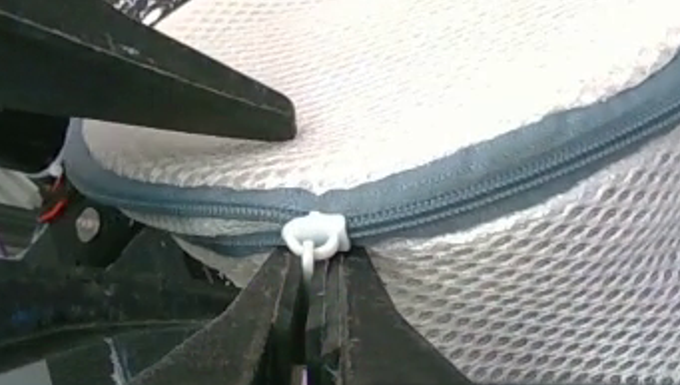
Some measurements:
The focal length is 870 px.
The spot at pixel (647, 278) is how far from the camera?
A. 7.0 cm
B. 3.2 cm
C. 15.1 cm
C.

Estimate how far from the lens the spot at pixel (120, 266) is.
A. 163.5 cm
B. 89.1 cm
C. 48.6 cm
C.

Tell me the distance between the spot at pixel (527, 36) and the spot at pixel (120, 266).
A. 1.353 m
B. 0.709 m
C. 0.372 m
C.

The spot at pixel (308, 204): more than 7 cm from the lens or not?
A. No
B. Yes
B.

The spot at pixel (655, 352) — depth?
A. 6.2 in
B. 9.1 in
A.

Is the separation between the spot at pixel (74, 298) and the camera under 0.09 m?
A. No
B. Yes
A.

